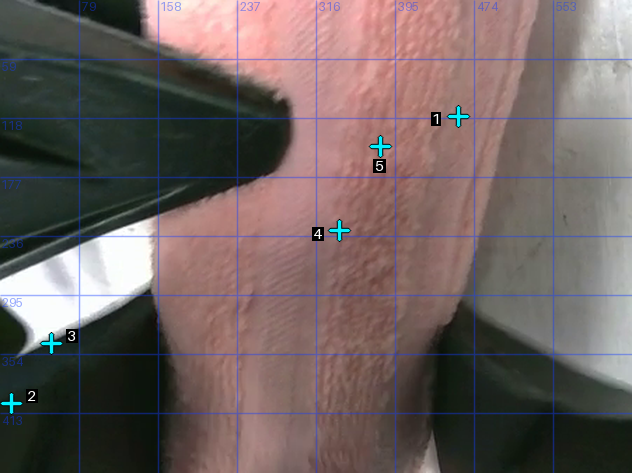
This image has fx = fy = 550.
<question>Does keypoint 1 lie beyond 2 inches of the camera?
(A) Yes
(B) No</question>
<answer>(A)</answer>
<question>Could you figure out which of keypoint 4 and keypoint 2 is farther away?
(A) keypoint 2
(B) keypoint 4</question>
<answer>(B)</answer>
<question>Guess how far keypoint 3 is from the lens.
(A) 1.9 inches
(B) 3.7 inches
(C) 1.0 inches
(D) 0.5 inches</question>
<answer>(B)</answer>
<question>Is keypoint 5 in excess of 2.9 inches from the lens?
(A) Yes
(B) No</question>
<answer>(A)</answer>
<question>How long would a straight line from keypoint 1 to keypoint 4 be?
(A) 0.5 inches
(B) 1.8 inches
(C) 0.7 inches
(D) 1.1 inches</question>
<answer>(D)</answer>
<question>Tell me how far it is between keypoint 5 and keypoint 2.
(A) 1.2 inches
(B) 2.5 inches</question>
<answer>(B)</answer>
